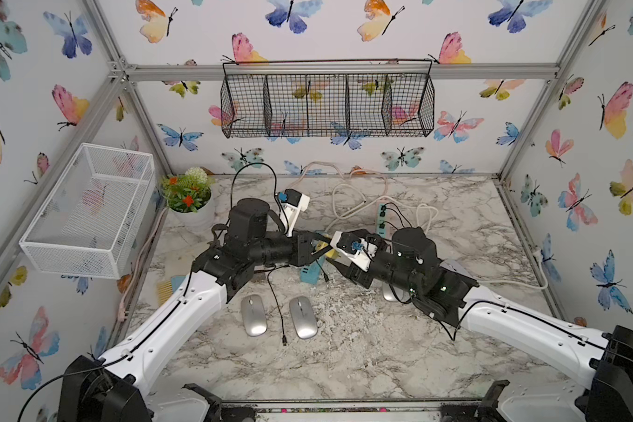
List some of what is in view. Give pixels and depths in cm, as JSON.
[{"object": "grey mouse near blue strip", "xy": [304, 319], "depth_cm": 88.9}, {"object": "black usb cable", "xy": [285, 341], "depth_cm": 87.0}, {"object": "silver mouse", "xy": [253, 307], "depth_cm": 90.9}, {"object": "potted plant white pot", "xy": [182, 219], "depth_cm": 102.5}]
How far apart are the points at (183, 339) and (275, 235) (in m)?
0.237
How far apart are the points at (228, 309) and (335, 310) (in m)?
0.282
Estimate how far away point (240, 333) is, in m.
0.888
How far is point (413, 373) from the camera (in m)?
0.828
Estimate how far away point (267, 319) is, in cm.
90.3
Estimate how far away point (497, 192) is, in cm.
121.0
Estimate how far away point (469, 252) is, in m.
1.037
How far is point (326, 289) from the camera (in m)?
0.964
